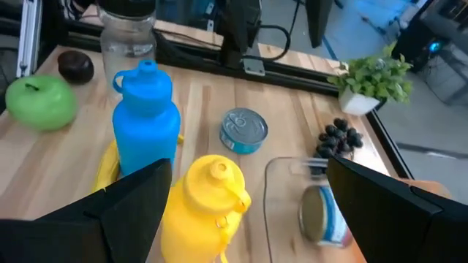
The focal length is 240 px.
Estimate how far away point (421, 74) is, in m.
3.009
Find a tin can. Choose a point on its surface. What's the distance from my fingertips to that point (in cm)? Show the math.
Where the fingertips would meet: at (256, 170), depth ≈ 10.9 cm
Tin can: at (245, 131), depth ≈ 42.4 cm
Forward = object depth − fingertip depth = 42.4 − 10.9 = 31.5 cm
Right of the fingertips ≈ 1.1 cm
Down from the fingertips ≈ -1.6 cm
Distance = √(forward² + right² + down²) = √(31.5² + 1.1² + (-1.6)²) = 31.6 cm
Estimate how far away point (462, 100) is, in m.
2.680
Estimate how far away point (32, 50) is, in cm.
40.9
